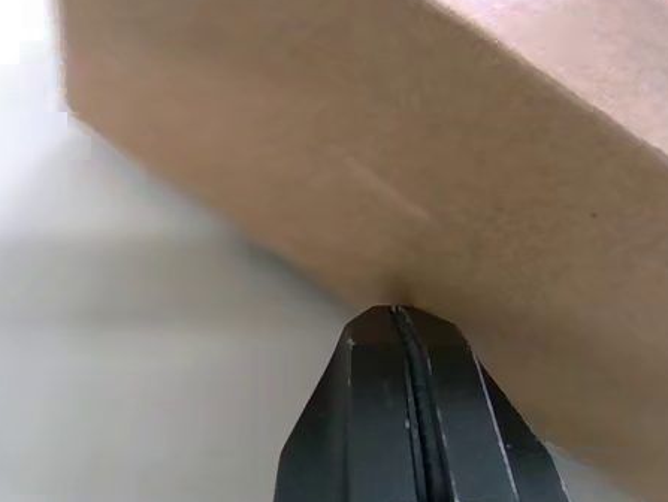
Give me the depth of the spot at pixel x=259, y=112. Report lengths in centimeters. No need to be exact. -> 8
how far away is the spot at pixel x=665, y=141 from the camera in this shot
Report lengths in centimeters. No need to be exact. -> 6
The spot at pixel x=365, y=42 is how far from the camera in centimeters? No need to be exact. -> 6
